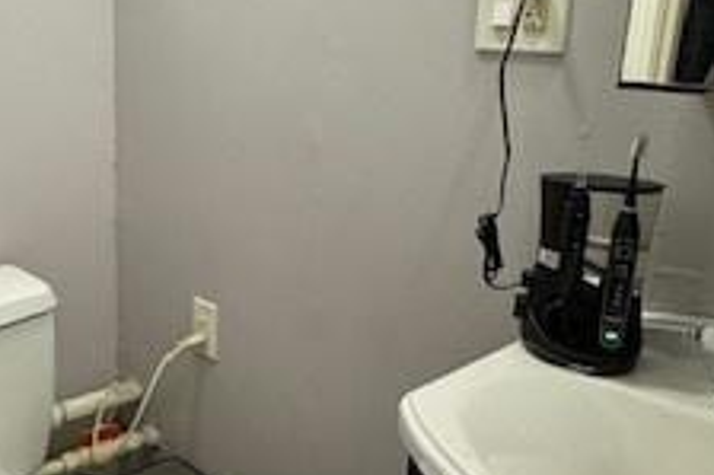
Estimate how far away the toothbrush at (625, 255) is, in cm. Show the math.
Edges: (637, 140), (631, 365)
Physical size across the line of sight: about 25.8 cm
Size in the image = sqrt((637 - 631)^2 + (365 - 140)^2) = 225 px
Focal length: about 810 px
Distance = focal length * physical size / size in the image = 810 * 25.8 / 225 = 92.9 cm
